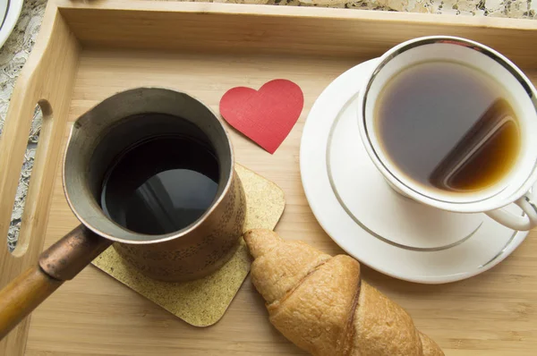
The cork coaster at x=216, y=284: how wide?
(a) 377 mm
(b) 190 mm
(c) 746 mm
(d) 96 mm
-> d
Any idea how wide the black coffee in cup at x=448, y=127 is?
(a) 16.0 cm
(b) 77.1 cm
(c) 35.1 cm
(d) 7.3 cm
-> d
